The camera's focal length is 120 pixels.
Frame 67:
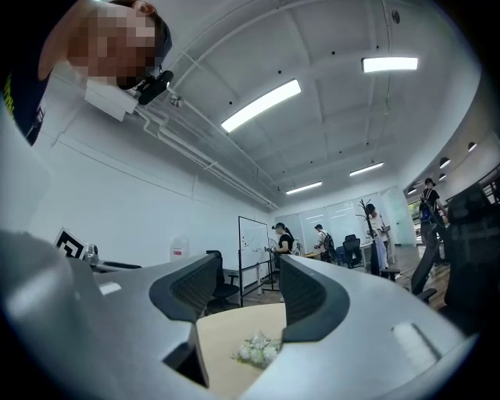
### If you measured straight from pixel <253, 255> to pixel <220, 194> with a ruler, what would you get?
1.72 m

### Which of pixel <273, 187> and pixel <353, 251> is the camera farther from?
pixel <273, 187>

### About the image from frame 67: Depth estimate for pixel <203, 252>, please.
2.09 m

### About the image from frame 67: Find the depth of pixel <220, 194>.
3.02 m

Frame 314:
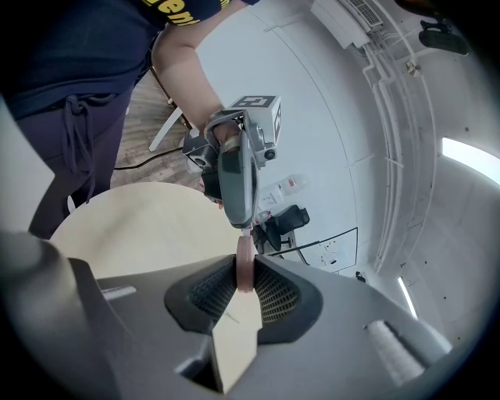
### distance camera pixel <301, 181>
1.71 m

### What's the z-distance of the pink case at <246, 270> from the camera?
0.08 m

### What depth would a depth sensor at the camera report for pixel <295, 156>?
1.75 m

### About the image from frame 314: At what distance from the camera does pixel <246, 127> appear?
0.13 m

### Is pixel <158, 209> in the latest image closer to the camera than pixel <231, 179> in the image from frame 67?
yes

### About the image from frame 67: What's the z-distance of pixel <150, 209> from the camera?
1.52 m

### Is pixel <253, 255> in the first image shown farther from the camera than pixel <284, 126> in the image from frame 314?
yes

